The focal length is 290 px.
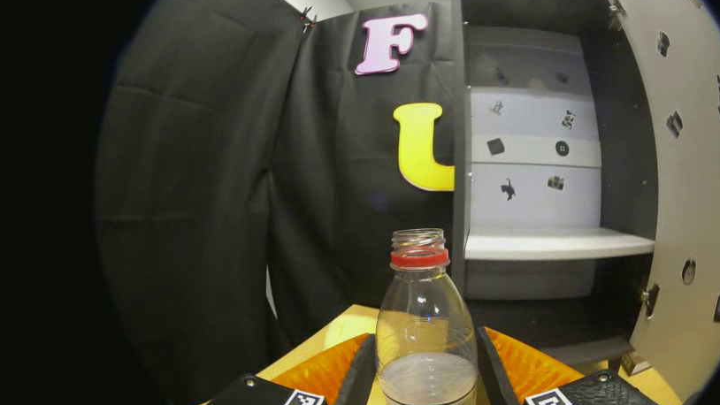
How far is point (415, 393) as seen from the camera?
0.102m

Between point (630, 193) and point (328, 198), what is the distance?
88.0 centimetres

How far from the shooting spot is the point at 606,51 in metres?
0.352

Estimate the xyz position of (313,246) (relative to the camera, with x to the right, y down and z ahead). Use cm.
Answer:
(-17.3, 17.8, 100.2)

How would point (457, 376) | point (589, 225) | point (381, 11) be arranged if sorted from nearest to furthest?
point (457, 376)
point (589, 225)
point (381, 11)

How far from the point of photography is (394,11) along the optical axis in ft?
3.248

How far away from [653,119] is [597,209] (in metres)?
0.319

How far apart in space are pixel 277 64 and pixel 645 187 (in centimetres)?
141.1

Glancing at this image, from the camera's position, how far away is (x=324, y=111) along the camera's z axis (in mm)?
1038

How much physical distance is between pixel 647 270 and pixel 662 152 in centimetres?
22.6

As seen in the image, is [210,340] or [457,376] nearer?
[457,376]

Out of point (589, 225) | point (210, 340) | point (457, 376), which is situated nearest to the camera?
point (457, 376)

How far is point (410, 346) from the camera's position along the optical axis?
11.2cm

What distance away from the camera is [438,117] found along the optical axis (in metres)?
0.829

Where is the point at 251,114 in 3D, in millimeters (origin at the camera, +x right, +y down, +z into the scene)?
(-460, -393, 1040)

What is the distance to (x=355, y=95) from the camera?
3.248 feet

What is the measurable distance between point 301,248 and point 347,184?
32.7 cm

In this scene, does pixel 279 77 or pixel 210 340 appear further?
pixel 279 77

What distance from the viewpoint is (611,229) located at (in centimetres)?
42.0

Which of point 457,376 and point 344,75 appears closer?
point 457,376

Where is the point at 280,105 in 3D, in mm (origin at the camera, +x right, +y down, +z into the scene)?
(-376, -480, 1165)

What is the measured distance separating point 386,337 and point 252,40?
4.397ft

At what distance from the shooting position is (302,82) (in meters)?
1.133
